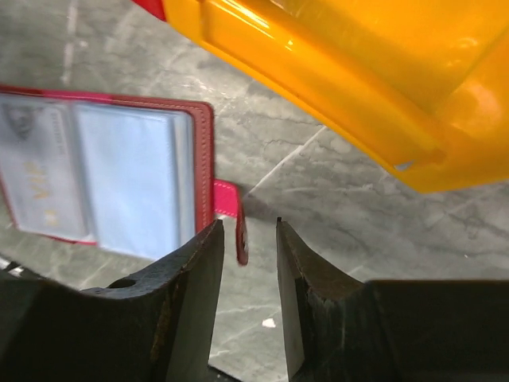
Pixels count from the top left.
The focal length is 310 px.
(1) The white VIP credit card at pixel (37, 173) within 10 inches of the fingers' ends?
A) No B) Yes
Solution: B) Yes
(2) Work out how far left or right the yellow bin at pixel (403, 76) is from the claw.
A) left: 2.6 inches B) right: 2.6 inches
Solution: B) right: 2.6 inches
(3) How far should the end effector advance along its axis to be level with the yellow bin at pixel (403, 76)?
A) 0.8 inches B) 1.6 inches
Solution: B) 1.6 inches
